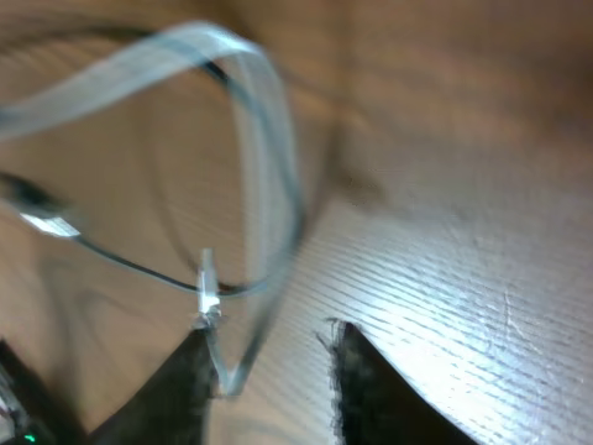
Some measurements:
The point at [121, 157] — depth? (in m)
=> 0.31 meters
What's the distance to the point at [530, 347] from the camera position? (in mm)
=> 166 millimeters
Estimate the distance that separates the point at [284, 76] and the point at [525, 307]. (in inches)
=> 6 inches
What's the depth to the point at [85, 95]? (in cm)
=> 33 centimeters
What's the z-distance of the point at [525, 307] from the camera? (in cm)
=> 16 centimeters
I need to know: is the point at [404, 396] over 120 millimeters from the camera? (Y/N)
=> N
